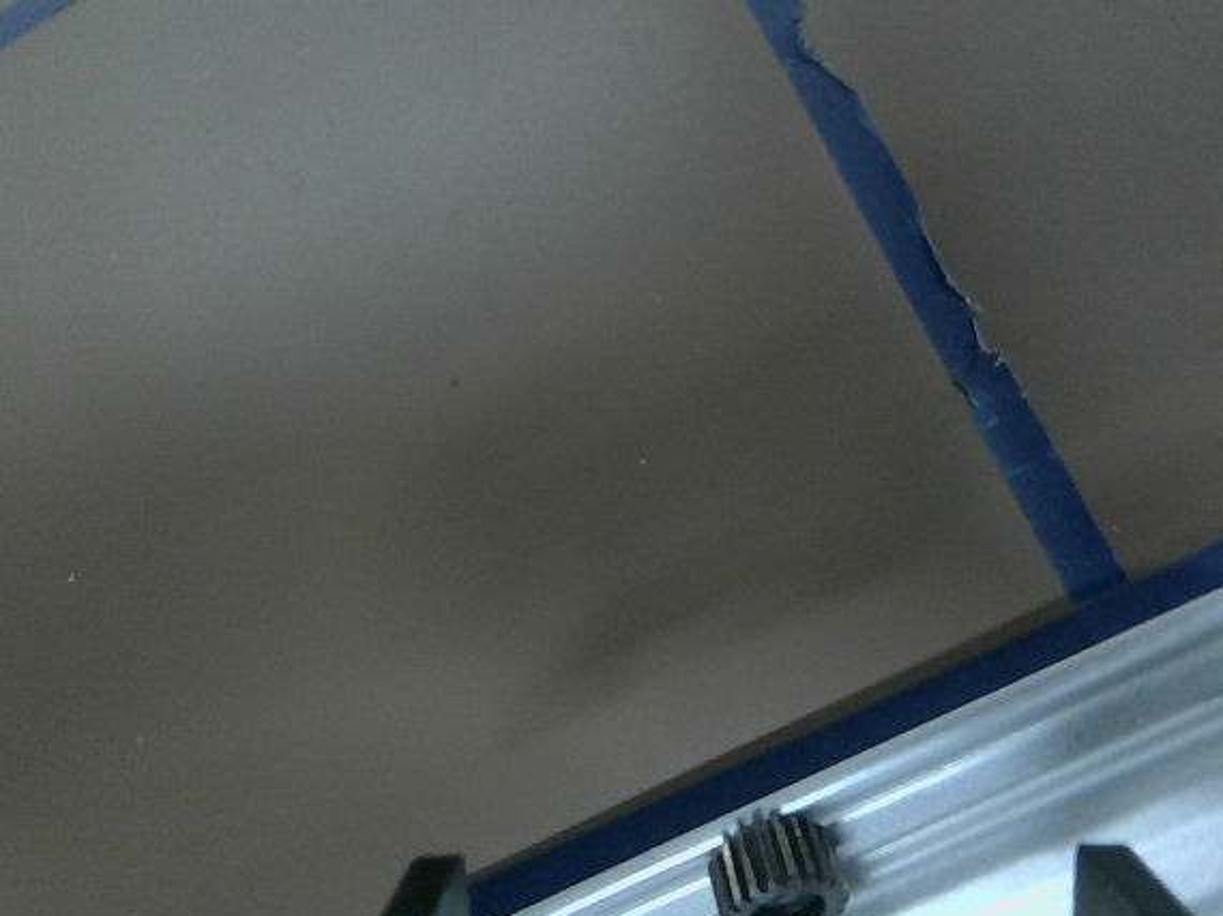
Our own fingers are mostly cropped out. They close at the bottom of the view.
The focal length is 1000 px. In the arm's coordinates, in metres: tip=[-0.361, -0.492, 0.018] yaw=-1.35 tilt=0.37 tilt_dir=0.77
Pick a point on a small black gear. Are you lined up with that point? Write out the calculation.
Small black gear: at (775, 869)
Going straight down, the gripper lands at: (764, 874)
Gap right in the image ≈ 0.002 m
Gap up in the image ≈ 0.001 m
Image right, in the arm's axes = (cos(yaw), sin(yaw)) = (cos(-1.35), sin(-1.35)) = (0.219, -0.976)
Image up, in the arm's axes = (-sin(yaw), cos(yaw)) = (0.976, 0.219)
Move = gap right · image right + gap up · image up = 0.002 · (0.219, -0.976) + 0.001 · (0.976, 0.219) = (0.001, -0.002) m
Goal = tip + move = (-0.361, -0.492) + (0.001, -0.002) = (-0.360, -0.494) m
Length of the move = √(0.001² + (-0.002)²) = 0.002 m
Lined up (within 0.02 m)? 0.002 < 0.02, so yes
